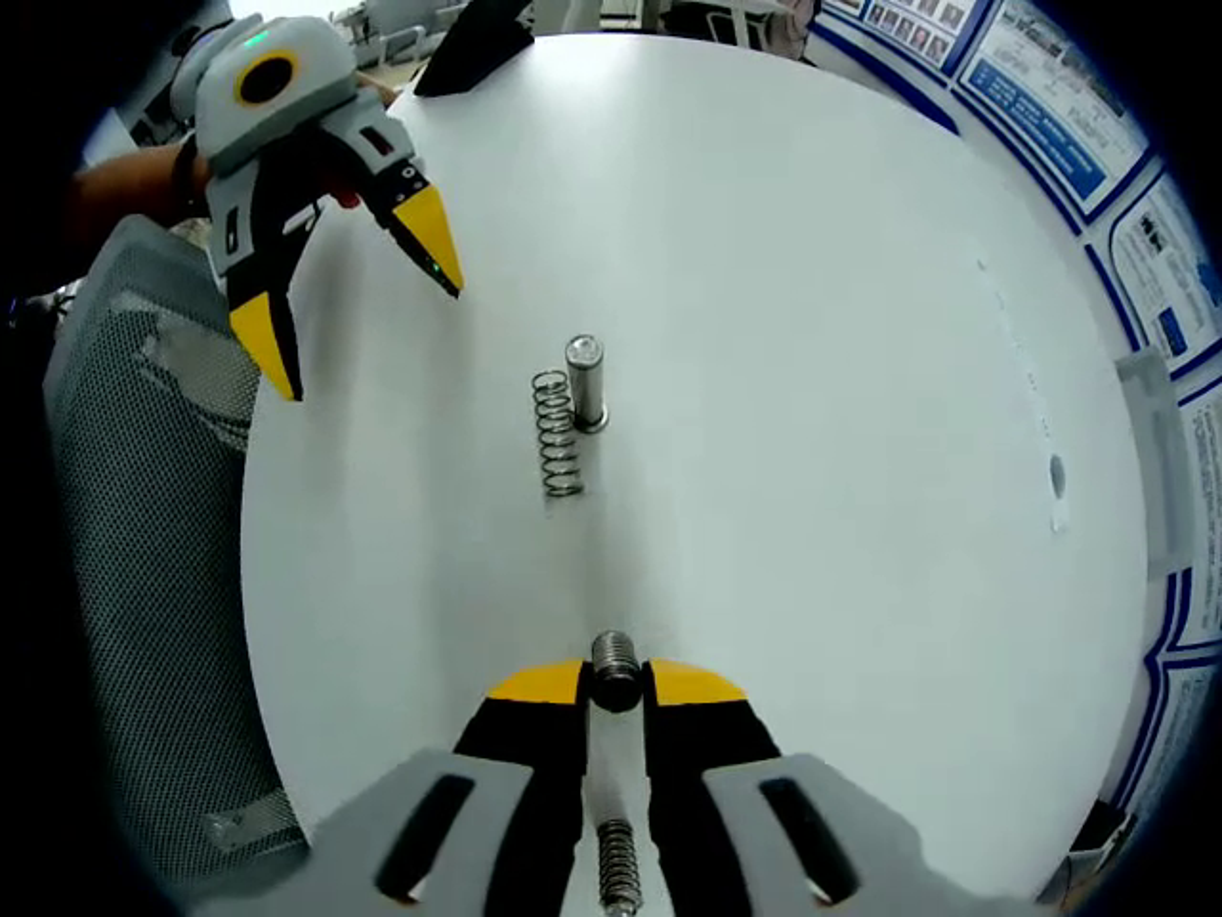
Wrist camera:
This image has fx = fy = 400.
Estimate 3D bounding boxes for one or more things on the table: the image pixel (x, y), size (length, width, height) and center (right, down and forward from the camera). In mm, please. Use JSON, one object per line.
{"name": "silver metal pin", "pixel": [585, 354], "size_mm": [13, 12, 58], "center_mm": [-9, -23, 146]}

